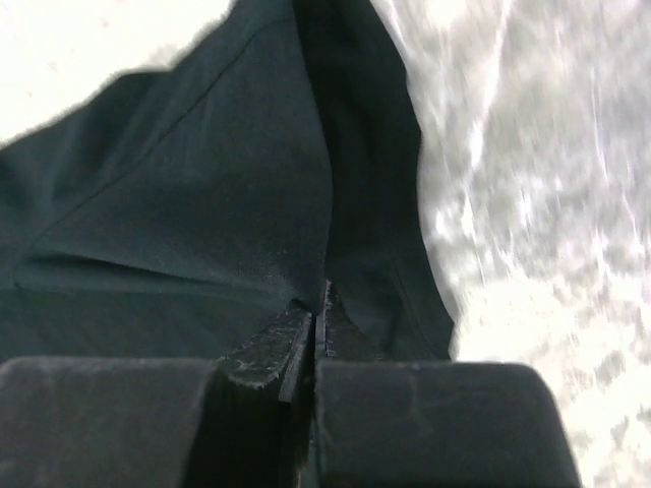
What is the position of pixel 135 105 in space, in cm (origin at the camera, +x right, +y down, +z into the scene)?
(-13.9, -9.6, 27.9)

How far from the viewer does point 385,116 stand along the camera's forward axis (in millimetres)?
232

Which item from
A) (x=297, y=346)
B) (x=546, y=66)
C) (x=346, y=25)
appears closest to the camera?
(x=297, y=346)

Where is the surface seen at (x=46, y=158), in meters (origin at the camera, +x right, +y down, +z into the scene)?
(-0.225, -0.066, 0.309)

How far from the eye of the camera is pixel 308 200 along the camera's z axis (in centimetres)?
24.7

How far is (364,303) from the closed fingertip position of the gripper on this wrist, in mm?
114

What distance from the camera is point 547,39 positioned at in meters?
0.198

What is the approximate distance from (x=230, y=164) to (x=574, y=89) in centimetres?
19.5

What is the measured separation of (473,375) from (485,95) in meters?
0.213

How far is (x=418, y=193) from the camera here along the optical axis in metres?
0.238

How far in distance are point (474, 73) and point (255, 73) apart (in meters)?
0.126

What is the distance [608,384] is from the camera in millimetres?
231

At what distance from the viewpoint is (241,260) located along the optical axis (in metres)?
0.258

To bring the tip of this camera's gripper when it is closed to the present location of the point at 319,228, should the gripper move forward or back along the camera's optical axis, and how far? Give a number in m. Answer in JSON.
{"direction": "forward", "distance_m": 0.100}

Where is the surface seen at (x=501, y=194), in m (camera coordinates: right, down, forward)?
(0.094, -0.026, 0.223)

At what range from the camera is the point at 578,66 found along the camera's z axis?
196mm

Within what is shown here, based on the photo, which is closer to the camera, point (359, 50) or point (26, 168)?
point (359, 50)

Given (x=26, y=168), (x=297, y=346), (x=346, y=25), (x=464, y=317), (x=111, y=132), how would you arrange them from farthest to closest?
(x=26, y=168)
(x=111, y=132)
(x=464, y=317)
(x=346, y=25)
(x=297, y=346)

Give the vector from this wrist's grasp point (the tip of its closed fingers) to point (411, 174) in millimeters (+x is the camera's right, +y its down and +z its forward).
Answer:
(51, -58, 87)

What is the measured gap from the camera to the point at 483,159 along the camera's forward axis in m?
0.221

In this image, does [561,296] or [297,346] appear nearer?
[297,346]

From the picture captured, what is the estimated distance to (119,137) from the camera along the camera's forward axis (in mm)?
283

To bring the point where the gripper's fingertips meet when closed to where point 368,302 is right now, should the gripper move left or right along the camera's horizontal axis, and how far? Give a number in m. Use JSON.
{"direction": "right", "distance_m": 0.028}

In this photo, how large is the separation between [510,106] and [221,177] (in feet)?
0.567

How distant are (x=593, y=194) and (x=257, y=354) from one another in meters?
0.203

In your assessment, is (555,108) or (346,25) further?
(346,25)

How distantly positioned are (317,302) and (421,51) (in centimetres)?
16.6
